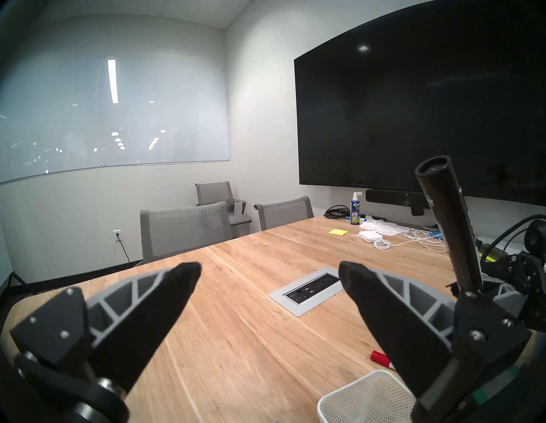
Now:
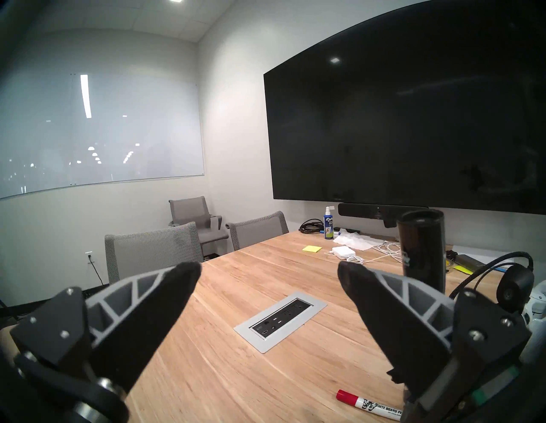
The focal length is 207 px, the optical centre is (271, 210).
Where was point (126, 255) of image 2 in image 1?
[159, 229]
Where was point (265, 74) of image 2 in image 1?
[295, 60]
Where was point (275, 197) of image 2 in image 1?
[301, 182]
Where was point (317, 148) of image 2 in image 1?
[346, 134]
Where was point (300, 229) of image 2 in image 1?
[325, 215]
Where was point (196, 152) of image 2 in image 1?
[222, 138]
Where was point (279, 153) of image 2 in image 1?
[307, 139]
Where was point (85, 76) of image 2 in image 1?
[113, 61]
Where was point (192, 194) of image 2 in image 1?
[218, 178]
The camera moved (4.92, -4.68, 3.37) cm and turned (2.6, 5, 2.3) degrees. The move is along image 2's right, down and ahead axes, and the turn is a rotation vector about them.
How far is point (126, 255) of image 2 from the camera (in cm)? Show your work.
Match in image 1: (159, 229)
Lens distortion: too large to triangulate
Estimated depth ≈ 91.6 cm
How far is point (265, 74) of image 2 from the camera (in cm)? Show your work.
Match in image 1: (295, 60)
Lens distortion: too large to triangulate
Estimated depth ≈ 145.8 cm
